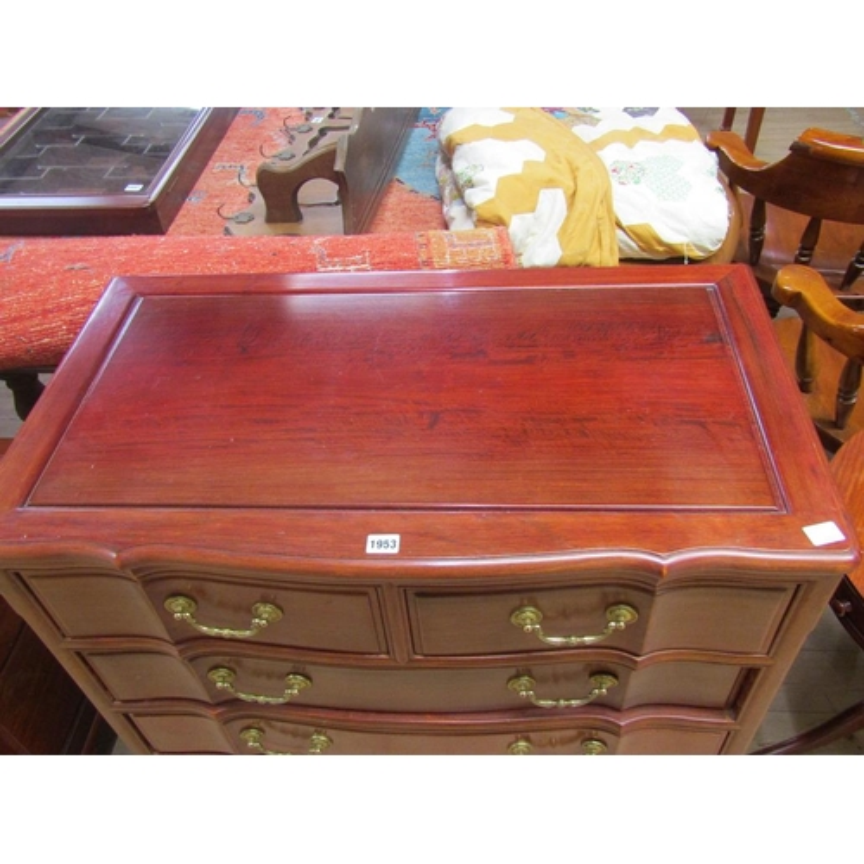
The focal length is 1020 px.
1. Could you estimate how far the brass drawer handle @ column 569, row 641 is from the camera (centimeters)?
About 116.1 centimeters.
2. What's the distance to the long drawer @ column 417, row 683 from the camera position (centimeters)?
About 125.8 centimeters.
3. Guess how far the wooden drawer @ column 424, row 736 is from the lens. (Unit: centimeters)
About 134.9 centimeters.
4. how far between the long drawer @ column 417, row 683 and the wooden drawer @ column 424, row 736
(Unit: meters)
About 0.130 meters.
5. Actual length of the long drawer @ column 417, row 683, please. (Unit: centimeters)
About 79.8 centimeters.
